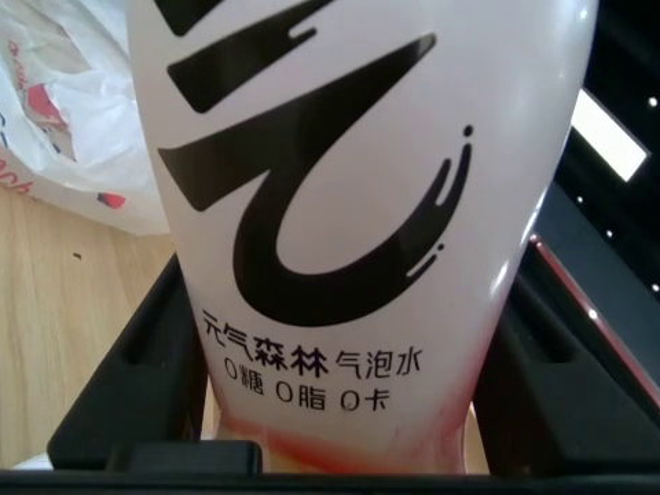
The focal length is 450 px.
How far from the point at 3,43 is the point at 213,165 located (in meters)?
0.360

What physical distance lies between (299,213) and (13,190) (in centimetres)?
25.4

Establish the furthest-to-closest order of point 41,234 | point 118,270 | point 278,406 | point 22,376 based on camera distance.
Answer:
point 118,270, point 41,234, point 22,376, point 278,406

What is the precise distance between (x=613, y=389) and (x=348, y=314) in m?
0.046

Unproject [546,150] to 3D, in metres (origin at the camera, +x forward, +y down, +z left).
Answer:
(0.062, -0.013, -0.029)

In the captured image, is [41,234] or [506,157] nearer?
[506,157]

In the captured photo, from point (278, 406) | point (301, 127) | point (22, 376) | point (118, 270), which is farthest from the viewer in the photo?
point (118, 270)

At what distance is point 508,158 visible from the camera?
5.9cm

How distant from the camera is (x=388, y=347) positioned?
2.77 inches

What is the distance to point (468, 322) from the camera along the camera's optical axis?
0.074 metres

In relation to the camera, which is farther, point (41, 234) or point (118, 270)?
point (118, 270)

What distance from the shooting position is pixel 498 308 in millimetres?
80

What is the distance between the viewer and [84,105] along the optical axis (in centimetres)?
25.9

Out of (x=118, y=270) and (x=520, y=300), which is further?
(x=118, y=270)

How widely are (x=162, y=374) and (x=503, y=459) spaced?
0.063m

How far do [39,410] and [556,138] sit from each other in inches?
8.49

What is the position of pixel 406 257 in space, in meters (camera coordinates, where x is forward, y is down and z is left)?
(0.063, 0.001, -0.010)

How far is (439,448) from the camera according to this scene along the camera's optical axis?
9.0 centimetres

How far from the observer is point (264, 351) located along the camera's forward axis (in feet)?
0.239

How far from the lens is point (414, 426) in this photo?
8.2 cm

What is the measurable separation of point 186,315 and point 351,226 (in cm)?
4.6

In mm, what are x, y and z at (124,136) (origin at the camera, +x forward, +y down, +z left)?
(231, -59, 108)

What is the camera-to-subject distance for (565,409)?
7.2cm
